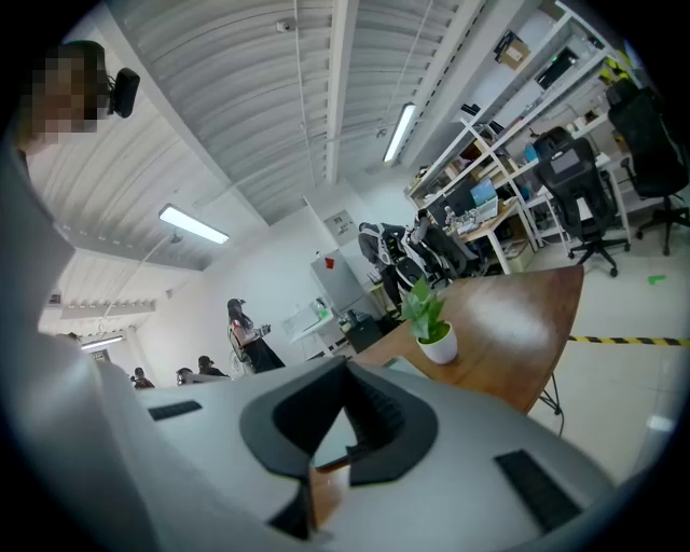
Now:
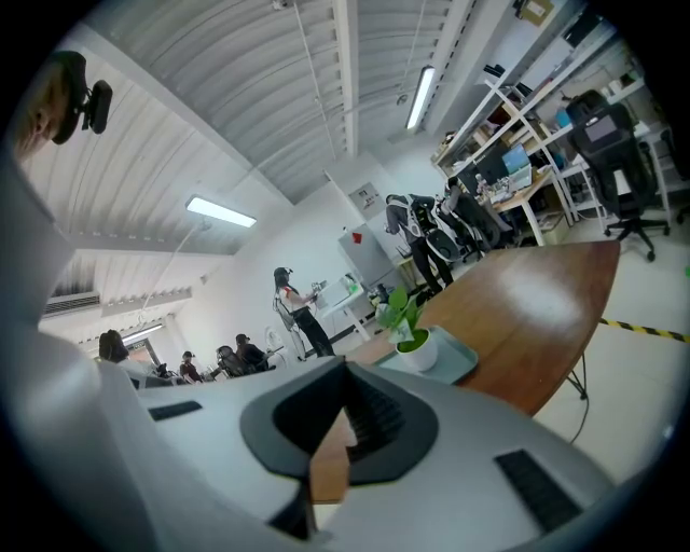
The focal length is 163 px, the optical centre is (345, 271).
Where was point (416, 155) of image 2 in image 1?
[391, 187]
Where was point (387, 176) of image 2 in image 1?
[362, 205]
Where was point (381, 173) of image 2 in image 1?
[356, 201]
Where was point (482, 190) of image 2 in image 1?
[450, 221]
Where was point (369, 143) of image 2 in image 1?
[347, 173]
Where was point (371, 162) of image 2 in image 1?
[348, 190]
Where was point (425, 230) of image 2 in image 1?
[395, 258]
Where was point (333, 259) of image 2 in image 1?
[304, 283]
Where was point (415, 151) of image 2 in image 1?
[390, 183]
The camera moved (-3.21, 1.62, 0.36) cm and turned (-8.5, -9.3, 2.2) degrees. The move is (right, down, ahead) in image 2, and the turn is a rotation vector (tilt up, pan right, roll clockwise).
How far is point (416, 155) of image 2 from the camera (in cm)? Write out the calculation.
Same point in image 1: (391, 187)
Lens distortion: too large to triangulate
Depth: about 283.3 cm
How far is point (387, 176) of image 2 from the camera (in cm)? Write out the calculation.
Same point in image 1: (362, 205)
Lens distortion: too large to triangulate
Depth: about 267.5 cm
